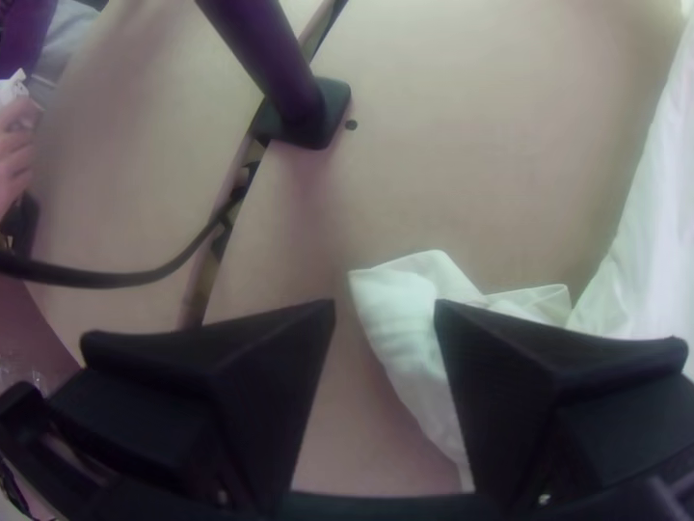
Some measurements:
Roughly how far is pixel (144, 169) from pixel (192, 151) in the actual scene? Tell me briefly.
About 50 mm apart.

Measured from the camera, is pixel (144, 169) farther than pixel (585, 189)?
Yes.

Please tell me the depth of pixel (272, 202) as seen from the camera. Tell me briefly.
Roughly 184 mm.

